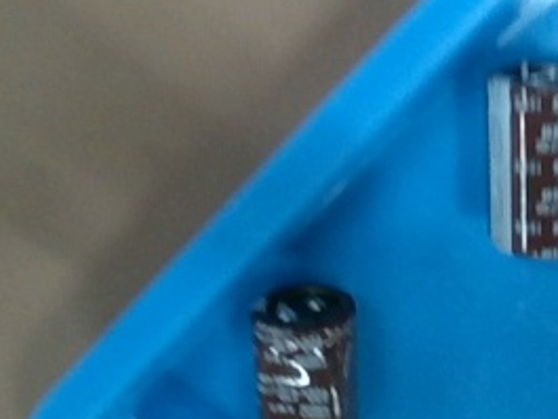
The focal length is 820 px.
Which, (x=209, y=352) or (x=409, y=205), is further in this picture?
(x=209, y=352)

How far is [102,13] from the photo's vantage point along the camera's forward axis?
225mm

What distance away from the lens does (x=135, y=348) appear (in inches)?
8.74

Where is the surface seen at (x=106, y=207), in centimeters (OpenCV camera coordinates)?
(-4.9, -0.1, 24.5)

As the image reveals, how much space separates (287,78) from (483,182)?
0.204ft

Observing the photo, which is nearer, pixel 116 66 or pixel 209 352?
pixel 116 66

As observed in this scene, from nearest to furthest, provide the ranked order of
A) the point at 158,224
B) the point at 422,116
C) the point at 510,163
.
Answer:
1. the point at 510,163
2. the point at 422,116
3. the point at 158,224

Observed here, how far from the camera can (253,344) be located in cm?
23.0

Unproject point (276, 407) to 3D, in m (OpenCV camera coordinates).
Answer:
(0.000, 0.055, 0.230)

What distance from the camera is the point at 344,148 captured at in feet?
0.65

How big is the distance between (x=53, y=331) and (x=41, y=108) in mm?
70

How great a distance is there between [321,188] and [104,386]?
8.1 centimetres

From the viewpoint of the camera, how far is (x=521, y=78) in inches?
7.87

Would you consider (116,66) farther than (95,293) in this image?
No

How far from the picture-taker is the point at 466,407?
25.4cm

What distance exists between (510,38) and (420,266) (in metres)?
0.07

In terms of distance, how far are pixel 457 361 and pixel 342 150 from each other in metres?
0.09

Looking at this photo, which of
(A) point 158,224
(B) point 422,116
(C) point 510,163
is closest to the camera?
(C) point 510,163

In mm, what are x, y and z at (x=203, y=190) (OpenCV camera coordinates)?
(-21, -6, 240)

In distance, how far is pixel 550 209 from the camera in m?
0.20

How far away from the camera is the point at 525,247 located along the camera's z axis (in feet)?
0.67

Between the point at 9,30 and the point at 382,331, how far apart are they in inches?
5.31

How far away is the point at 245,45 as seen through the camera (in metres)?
0.22
